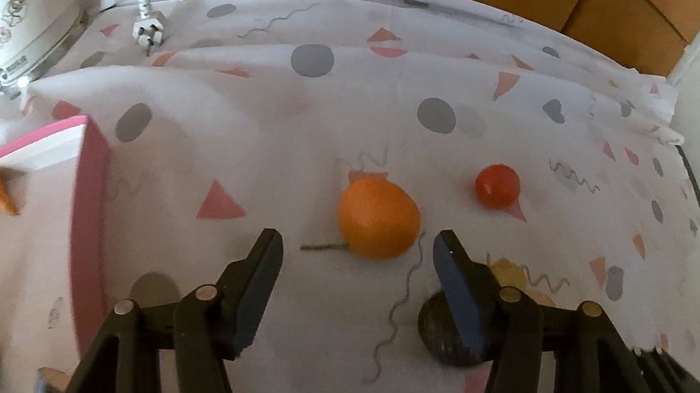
**To group a napkin with the tomato at (498, 185), which side of the photo, right or left, should it be placed on?
[1] left [2] right**
[2] right

**Moving rightward in the image from the orange at (379, 220), is the gripper heading away from or toward the tomato at (498, 185)?
[1] away from [2] toward**
[2] toward

